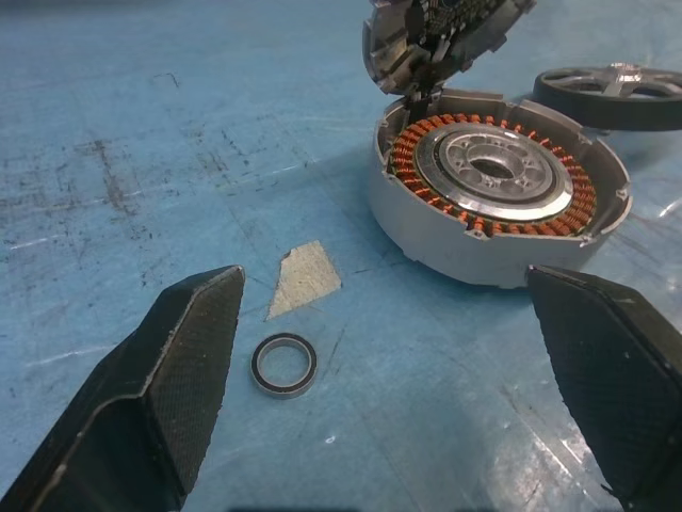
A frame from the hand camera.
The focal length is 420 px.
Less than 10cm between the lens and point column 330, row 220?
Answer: No
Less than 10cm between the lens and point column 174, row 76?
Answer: No
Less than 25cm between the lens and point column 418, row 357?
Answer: Yes
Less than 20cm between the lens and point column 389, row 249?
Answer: Yes
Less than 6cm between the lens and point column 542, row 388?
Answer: No
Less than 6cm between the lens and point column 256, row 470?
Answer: No
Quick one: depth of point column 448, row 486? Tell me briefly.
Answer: The depth of point column 448, row 486 is 10.9cm.
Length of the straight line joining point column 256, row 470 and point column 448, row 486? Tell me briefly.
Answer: The direct distance between point column 256, row 470 and point column 448, row 486 works out to 5.0cm.
